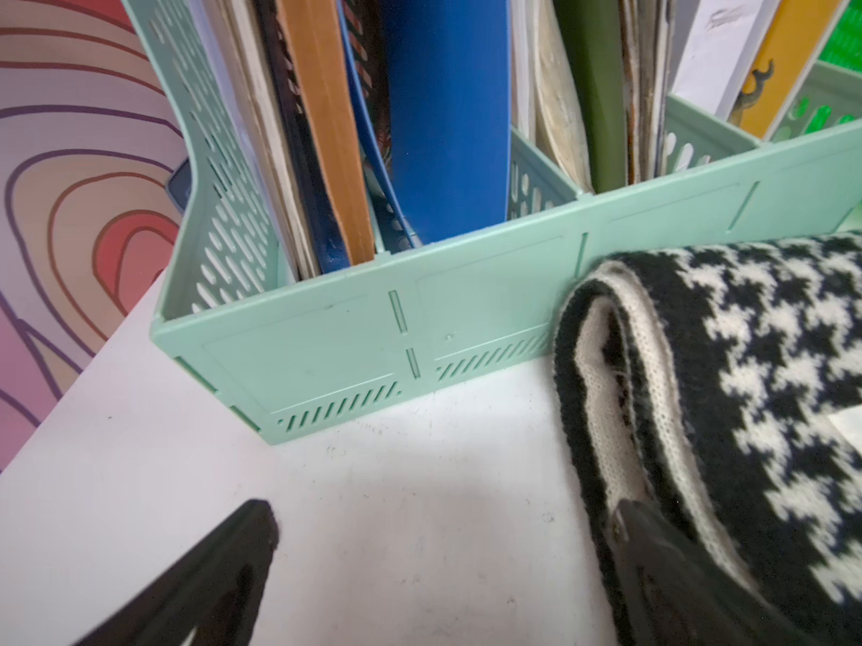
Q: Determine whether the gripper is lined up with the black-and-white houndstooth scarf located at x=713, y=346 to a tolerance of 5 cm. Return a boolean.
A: false
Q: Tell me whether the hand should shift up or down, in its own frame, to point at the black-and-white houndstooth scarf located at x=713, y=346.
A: up
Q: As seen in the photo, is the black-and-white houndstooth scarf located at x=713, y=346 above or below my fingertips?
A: above
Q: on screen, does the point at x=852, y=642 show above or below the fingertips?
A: below
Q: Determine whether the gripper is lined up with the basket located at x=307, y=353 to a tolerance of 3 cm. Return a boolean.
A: false
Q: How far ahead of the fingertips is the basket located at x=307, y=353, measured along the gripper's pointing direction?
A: 6.3 cm
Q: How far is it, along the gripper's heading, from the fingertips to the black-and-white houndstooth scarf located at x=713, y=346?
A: 4.5 cm
